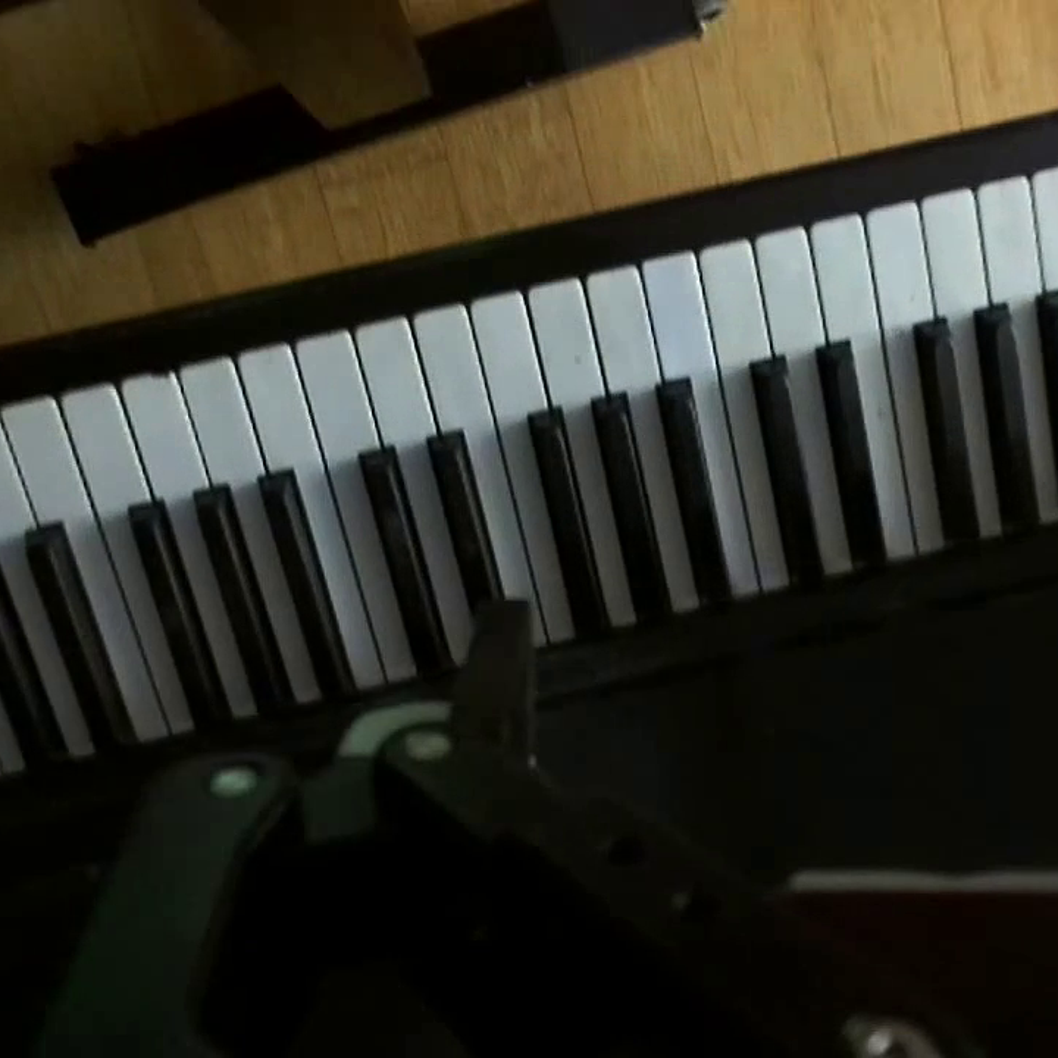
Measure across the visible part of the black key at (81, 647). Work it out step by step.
Physical size ≈ 9.6 cm
Endpoints: (40, 528), (116, 746)
Size in the image = sqrt((116 - 40)^2 + (746 - 528)^2) = 231 px
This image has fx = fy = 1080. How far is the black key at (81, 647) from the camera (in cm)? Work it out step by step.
Distance = focal length * physical size / size in the image = 1080 * 9.6 / 231 = 44.9 cm
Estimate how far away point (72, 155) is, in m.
1.125
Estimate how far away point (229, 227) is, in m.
1.149
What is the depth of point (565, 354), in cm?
43.9
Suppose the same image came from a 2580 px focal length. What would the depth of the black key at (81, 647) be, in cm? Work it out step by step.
Distance = focal length * physical size / size in the image = 2580 * 9.6 / 231 = 107.2 cm
